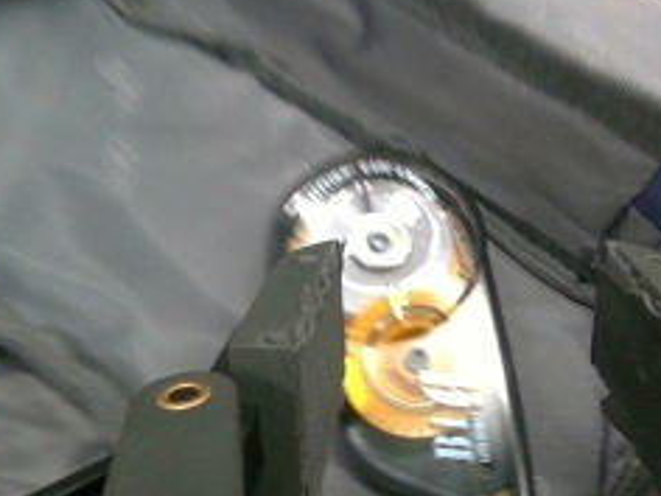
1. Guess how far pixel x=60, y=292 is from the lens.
Approximately 143 mm.
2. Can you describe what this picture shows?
A dark gripper with open jaws is over a correction tape dispenser with a clear cover and an orange-yellow wheel, which lies on grey fabric.
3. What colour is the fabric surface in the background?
The fabric is grey.
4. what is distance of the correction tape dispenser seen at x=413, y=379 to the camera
The depth is 122 mm.
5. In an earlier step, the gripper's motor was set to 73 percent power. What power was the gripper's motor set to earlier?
73 percent
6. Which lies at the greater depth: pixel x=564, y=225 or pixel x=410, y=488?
Looks like pixel x=564, y=225.
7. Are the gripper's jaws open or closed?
The gripper's jaws are open, with a wide gap between them.
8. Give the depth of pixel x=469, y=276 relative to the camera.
It's roughly 131 mm from the lens.
